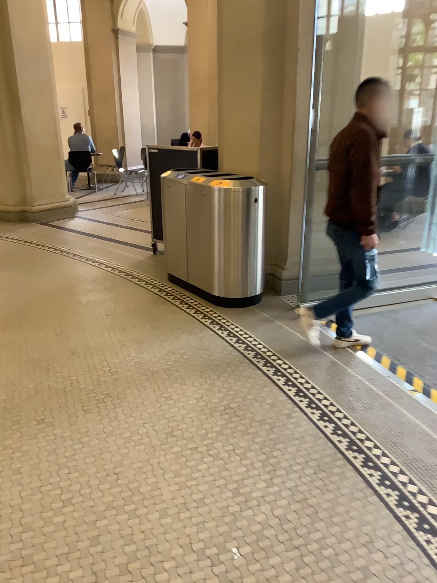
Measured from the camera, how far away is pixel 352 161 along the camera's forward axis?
2.78m

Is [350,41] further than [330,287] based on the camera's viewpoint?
No

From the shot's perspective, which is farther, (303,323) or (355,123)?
(303,323)

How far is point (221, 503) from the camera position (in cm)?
199

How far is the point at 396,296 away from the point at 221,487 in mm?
2672

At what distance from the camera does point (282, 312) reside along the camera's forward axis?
391 centimetres

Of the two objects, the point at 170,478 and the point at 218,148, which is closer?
the point at 170,478

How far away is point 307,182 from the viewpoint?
4.03m

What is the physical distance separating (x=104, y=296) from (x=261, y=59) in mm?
2336

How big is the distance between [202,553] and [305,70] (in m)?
3.38

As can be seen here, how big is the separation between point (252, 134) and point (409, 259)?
1931mm

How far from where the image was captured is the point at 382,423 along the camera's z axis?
248cm

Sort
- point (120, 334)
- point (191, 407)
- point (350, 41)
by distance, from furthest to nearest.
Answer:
point (350, 41), point (120, 334), point (191, 407)

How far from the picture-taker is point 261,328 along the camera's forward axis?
3.60 meters

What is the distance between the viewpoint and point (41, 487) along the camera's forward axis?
2080 mm

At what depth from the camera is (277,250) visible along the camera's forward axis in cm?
431

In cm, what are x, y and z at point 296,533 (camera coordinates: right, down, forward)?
(29, 92, 184)

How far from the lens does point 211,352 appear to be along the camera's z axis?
10.6ft

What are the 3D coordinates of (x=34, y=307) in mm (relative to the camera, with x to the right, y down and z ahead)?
(-1526, 145, 4000)

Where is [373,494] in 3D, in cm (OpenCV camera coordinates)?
(64, 85, 203)

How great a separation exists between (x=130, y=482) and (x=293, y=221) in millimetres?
2662

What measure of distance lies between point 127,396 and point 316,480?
116 cm

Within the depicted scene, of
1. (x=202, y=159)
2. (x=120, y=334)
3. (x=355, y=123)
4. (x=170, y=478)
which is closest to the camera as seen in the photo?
(x=170, y=478)
